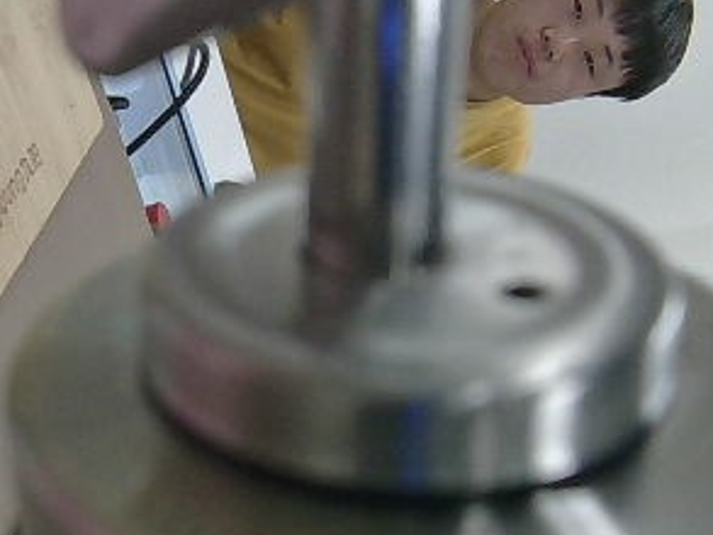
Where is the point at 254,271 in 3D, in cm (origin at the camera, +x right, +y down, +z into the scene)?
(-1.5, 0.1, 16.5)

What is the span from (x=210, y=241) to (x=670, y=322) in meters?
0.068

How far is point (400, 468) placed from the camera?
0.146 m

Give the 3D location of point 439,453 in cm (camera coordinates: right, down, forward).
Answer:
(1.1, 2.4, 14.6)

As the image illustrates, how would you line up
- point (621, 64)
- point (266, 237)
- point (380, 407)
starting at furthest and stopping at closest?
point (621, 64), point (266, 237), point (380, 407)

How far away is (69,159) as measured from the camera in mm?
485

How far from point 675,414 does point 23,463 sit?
0.095 metres

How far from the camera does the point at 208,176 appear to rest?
103.1 centimetres

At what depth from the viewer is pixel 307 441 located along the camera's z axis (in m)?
0.147

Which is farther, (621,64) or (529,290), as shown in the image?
(621,64)

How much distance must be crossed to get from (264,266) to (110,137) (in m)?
0.445

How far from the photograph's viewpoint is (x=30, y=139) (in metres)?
0.447

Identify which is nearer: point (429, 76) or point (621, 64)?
point (429, 76)

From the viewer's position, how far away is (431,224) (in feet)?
0.526

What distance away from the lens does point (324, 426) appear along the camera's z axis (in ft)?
0.479

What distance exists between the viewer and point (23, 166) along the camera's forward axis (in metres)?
0.435

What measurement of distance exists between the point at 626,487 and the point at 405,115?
5.9cm

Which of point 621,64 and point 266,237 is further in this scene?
point 621,64

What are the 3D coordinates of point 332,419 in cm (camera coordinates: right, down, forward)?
(-0.3, 2.0, 14.6)

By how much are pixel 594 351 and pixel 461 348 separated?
0.71 inches

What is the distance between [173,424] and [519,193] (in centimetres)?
7.0

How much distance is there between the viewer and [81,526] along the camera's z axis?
148 mm

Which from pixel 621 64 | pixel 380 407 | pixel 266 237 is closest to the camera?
pixel 380 407
